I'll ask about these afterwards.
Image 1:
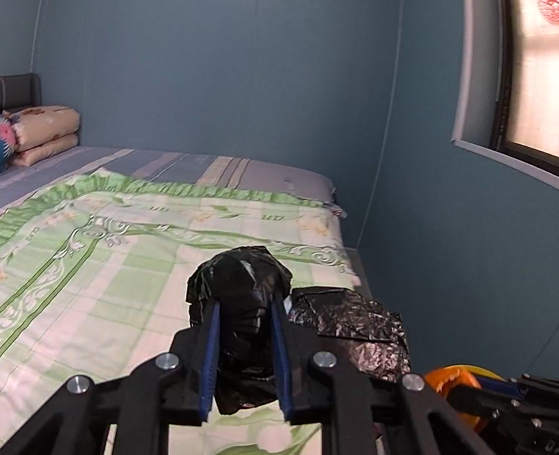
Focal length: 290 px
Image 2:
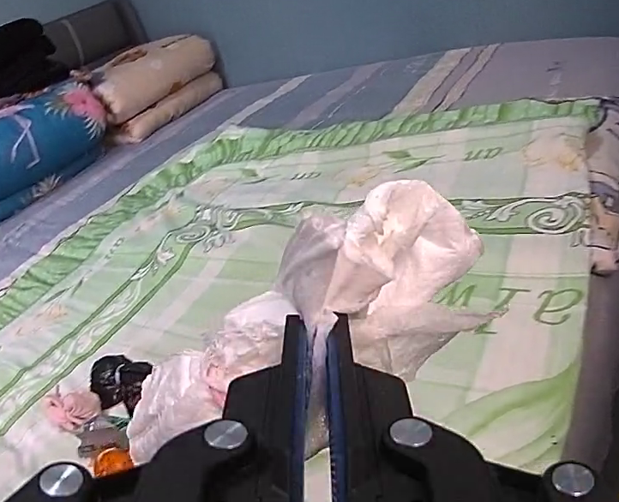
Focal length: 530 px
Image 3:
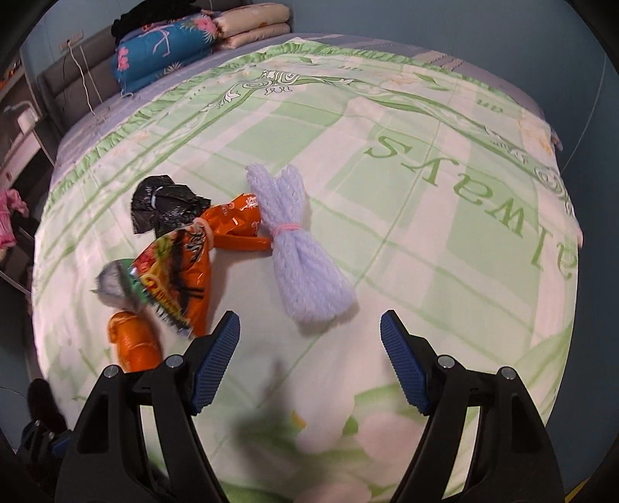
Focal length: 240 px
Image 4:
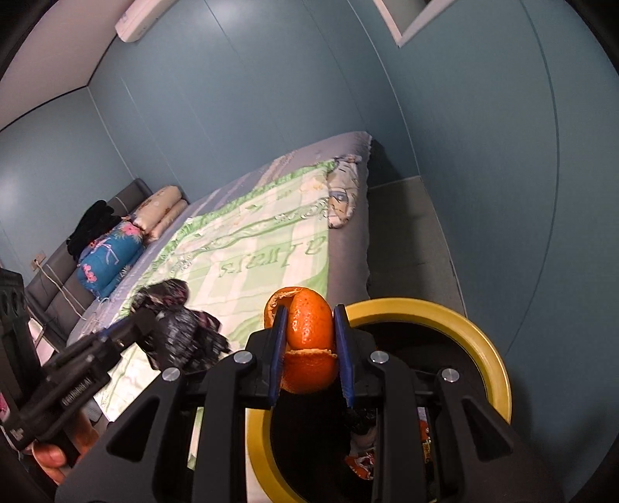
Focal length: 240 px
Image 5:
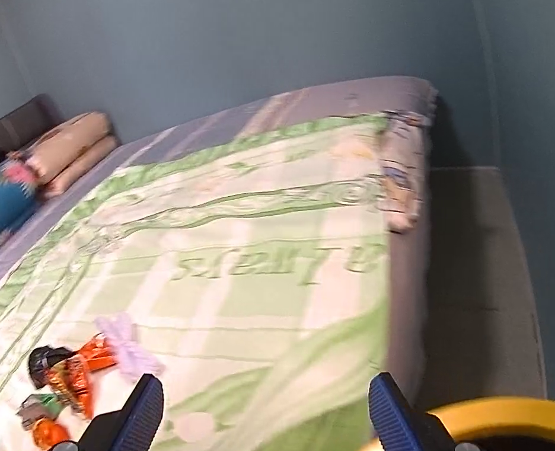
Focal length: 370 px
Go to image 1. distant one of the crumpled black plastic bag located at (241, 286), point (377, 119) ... Point (377, 119).
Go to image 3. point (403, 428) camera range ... 0.12 metres.
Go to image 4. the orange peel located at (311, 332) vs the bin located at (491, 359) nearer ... The orange peel.
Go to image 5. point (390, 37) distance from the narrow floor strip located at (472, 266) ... 0.99 metres.
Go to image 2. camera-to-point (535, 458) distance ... 0.39 metres.
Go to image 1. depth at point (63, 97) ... 1.63 metres.
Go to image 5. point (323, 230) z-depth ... 0.55 metres.
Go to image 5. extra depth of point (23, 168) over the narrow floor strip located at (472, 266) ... 0.45 metres.
